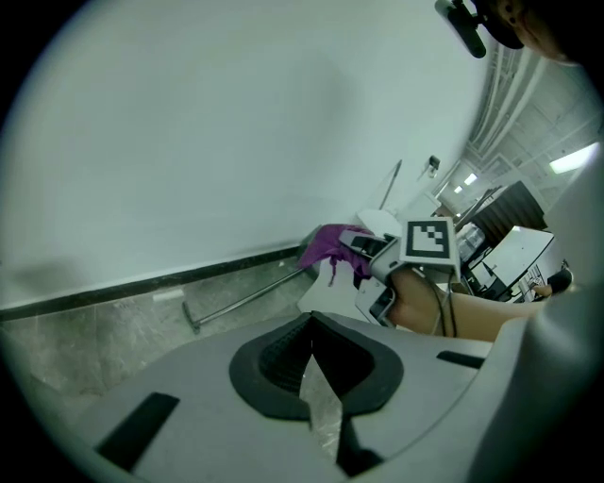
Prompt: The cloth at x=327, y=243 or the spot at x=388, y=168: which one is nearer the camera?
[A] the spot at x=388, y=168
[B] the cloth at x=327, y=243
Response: [B] the cloth at x=327, y=243

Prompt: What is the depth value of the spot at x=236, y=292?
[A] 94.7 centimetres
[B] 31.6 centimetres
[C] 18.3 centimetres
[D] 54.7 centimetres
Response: [D] 54.7 centimetres

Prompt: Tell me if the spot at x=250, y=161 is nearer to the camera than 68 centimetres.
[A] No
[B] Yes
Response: [B] Yes

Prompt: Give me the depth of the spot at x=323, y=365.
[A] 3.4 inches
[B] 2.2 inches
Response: [A] 3.4 inches

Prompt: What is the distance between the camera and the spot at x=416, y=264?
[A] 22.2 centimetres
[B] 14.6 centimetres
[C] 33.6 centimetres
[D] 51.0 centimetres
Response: [B] 14.6 centimetres

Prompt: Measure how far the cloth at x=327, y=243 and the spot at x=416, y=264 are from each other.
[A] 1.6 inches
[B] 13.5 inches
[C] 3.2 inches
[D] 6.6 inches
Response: [D] 6.6 inches

